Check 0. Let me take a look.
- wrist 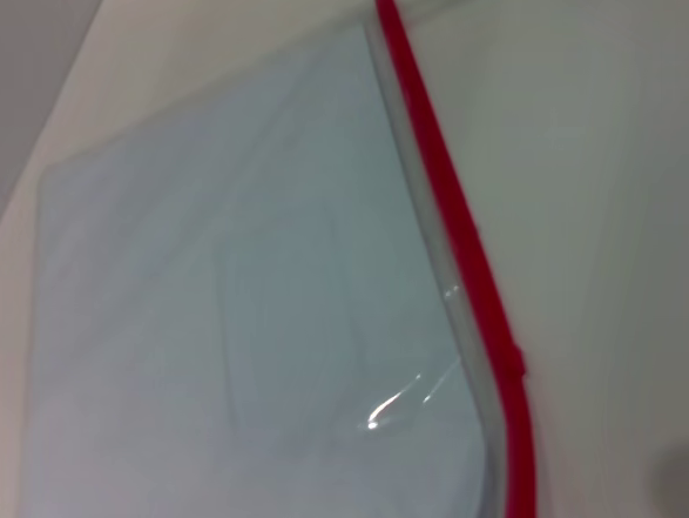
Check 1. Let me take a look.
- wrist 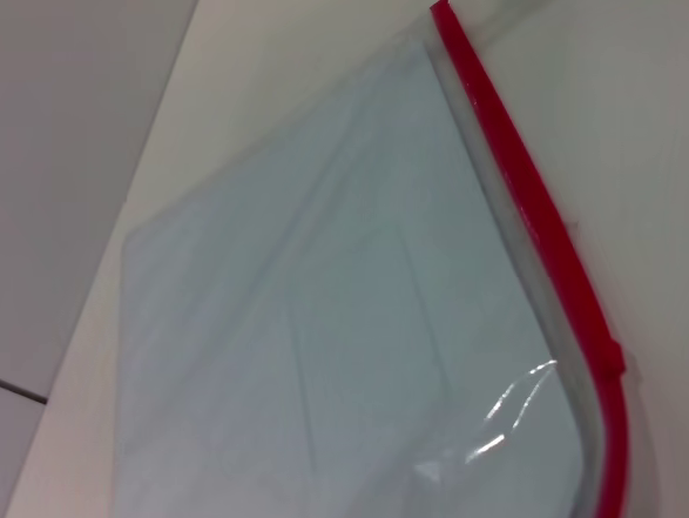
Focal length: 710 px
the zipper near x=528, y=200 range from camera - 10.0 inches
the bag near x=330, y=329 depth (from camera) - 11.3 inches
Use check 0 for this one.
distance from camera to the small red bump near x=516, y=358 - 9.6 inches
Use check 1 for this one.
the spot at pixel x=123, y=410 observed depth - 13.8 inches
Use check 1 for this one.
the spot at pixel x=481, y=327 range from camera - 9.5 inches
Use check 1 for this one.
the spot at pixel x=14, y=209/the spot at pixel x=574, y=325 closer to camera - the spot at pixel x=574, y=325
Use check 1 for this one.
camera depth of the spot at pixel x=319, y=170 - 13.3 inches
